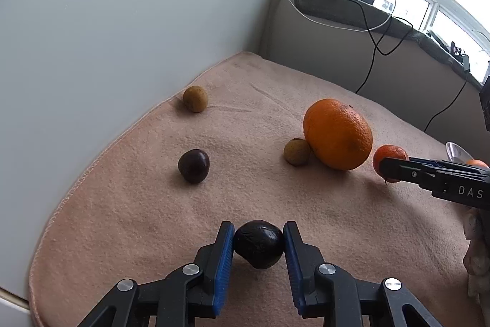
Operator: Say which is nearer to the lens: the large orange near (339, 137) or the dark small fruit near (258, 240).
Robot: The dark small fruit
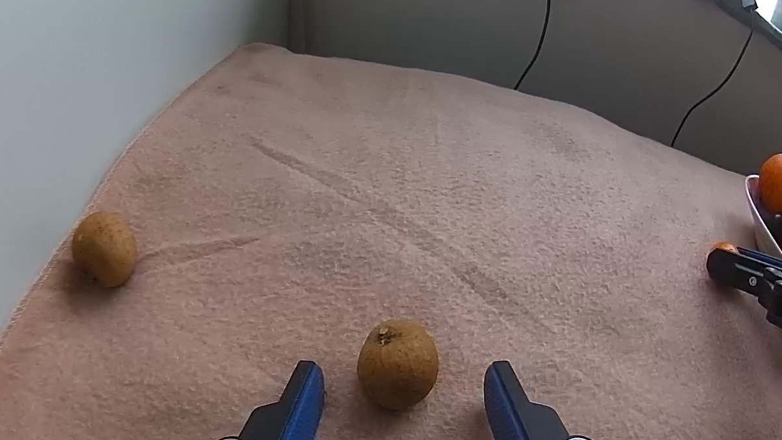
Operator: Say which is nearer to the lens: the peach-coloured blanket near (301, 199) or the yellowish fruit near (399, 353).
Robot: The yellowish fruit
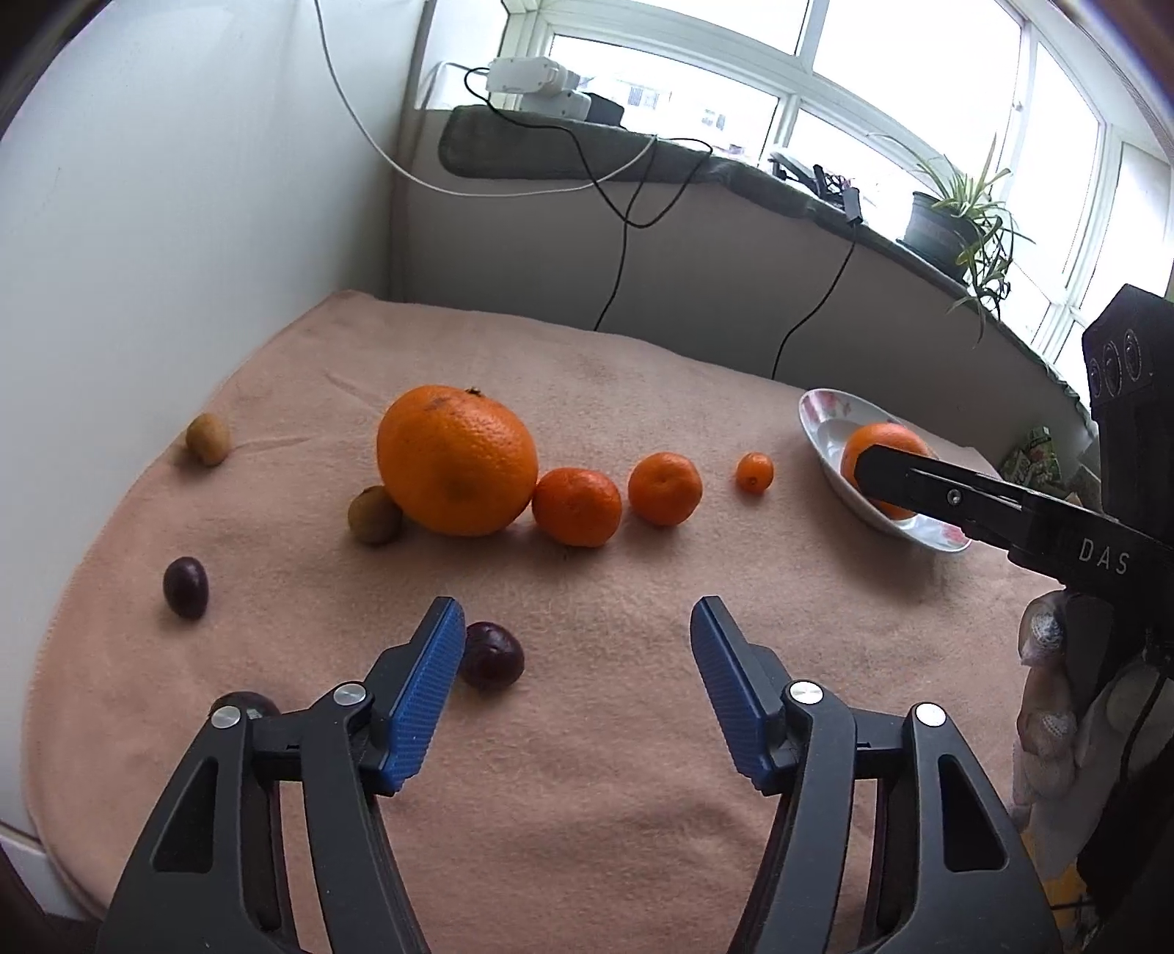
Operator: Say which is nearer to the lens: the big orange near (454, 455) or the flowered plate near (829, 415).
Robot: The big orange
